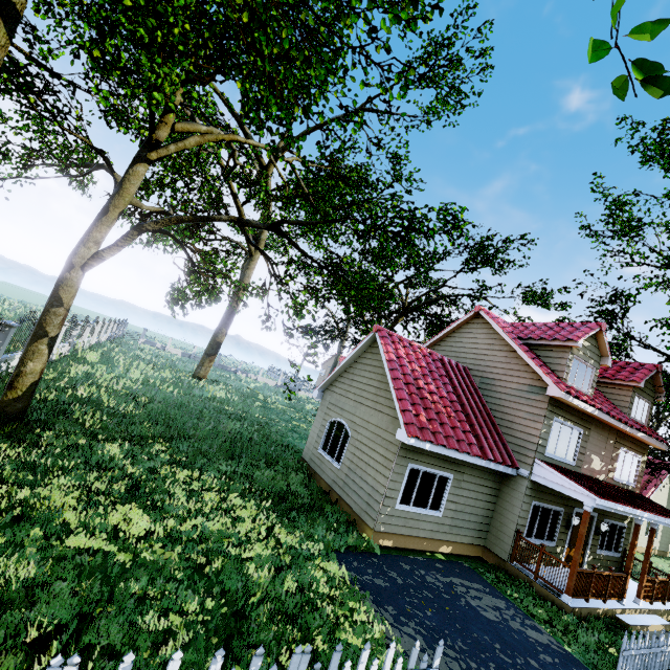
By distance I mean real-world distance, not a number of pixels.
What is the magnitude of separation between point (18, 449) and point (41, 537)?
3.67 m

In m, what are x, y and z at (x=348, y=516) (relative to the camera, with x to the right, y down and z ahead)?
(0.43, 5.97, 11.01)

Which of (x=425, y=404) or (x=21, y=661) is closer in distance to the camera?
(x=21, y=661)

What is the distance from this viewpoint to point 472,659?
6.45m

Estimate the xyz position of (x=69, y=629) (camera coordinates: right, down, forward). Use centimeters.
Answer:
(-340, 378, 429)

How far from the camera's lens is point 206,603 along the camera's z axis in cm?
524

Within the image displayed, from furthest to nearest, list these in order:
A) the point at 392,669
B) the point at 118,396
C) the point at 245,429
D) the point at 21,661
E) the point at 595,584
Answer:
the point at 245,429
the point at 118,396
the point at 595,584
the point at 392,669
the point at 21,661

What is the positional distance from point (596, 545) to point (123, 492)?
56.3 feet

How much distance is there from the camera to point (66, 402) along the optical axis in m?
11.7

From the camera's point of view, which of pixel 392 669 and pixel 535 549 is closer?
pixel 392 669

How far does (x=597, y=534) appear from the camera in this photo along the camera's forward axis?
13.4 meters

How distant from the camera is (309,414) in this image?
1337 inches

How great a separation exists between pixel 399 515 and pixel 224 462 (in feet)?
19.5

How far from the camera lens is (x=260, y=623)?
5.13 meters

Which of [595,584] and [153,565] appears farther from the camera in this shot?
[595,584]

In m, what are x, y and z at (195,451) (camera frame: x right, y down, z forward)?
(-4.87, 4.06, 11.66)

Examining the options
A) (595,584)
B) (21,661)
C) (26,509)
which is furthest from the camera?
(595,584)

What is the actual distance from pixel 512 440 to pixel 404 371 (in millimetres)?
4915

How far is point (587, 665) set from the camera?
7.65 meters

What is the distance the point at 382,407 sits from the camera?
11.5 meters

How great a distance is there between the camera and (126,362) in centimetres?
2233

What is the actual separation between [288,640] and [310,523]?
13.5ft

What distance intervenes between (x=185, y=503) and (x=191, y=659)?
3.92m
